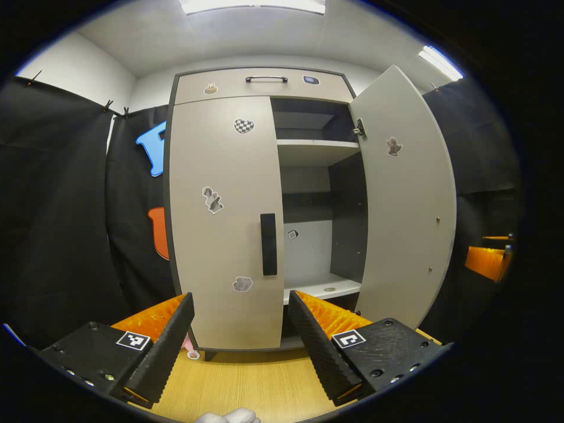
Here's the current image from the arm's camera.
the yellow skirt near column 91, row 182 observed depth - Not visible
d(the point at column 372, row 239, the point at column 150, row 138) - 43 inches
the point at column 218, row 258 → the point at column 228, row 281 length - 3 inches
